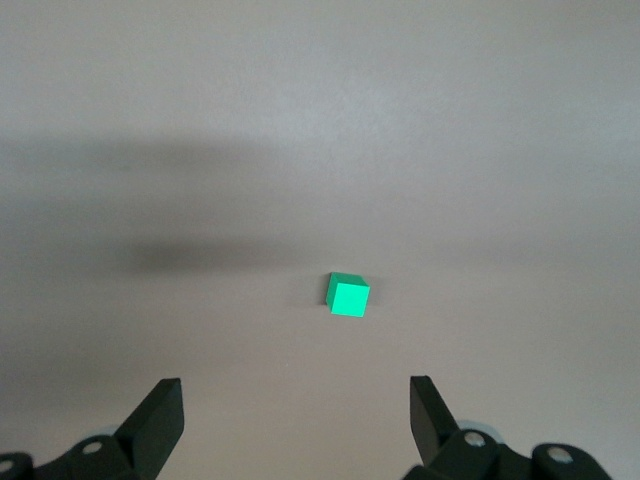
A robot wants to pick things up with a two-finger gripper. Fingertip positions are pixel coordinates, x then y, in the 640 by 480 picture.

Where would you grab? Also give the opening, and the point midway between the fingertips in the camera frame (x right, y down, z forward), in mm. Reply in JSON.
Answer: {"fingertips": [[313, 310], [376, 268]], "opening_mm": 83, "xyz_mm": [24, 53, 424]}

